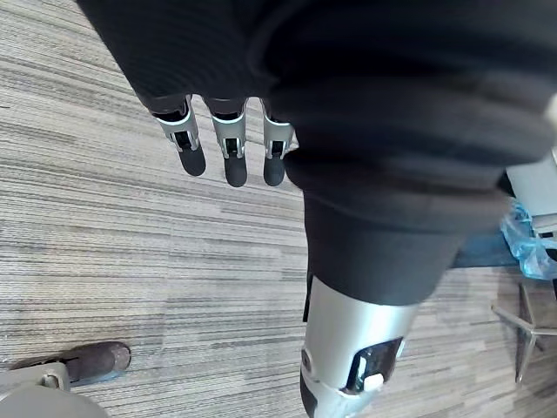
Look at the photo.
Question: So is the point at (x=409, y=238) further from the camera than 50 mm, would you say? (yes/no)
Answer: Yes

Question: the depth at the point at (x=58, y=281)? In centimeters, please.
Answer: 48.3 cm, roughly.

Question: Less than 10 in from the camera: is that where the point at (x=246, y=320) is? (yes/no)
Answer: No

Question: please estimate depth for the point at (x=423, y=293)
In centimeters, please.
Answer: That's 7.3 cm.

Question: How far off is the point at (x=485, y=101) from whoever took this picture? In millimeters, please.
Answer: It's roughly 48 mm from the lens.

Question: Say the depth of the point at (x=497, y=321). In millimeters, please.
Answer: 1078 mm or so.

